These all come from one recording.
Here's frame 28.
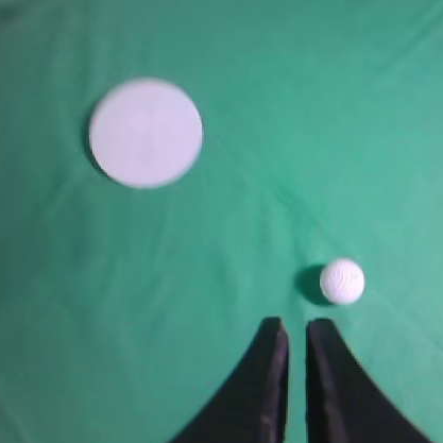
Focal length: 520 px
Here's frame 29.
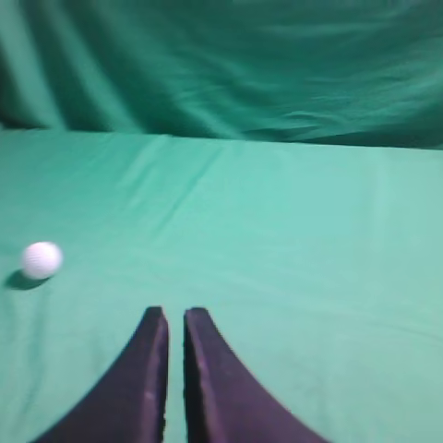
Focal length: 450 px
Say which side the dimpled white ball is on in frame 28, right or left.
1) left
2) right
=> 2
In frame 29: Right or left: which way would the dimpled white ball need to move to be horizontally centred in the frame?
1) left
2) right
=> 2
